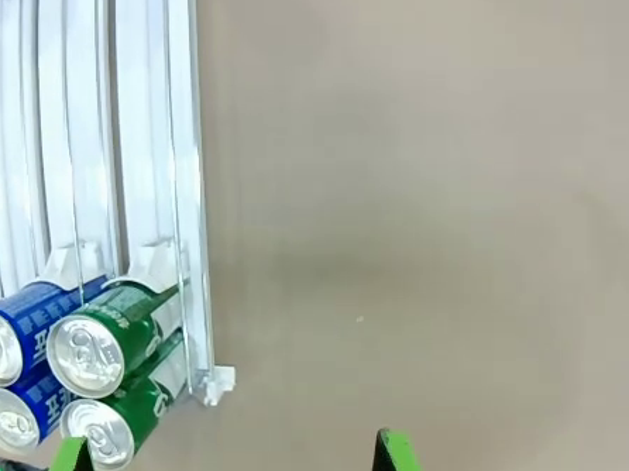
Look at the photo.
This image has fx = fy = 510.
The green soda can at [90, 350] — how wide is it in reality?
Approx. 48mm.
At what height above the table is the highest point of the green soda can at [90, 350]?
Approx. 144mm.
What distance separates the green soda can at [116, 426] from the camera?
Approx. 293mm.
